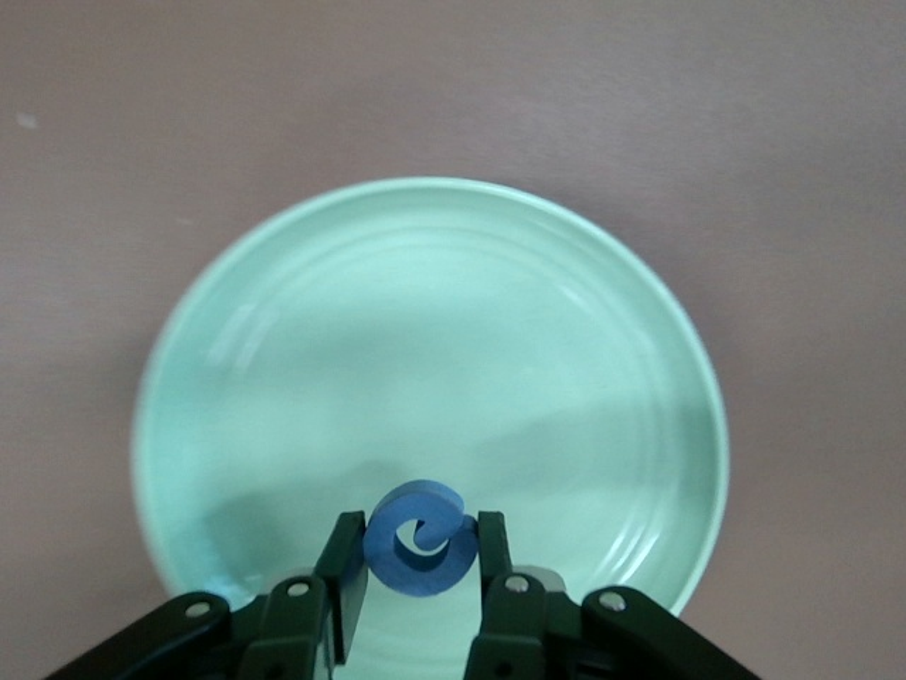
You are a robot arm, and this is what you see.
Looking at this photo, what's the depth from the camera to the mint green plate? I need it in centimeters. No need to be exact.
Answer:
Approximately 20 cm.
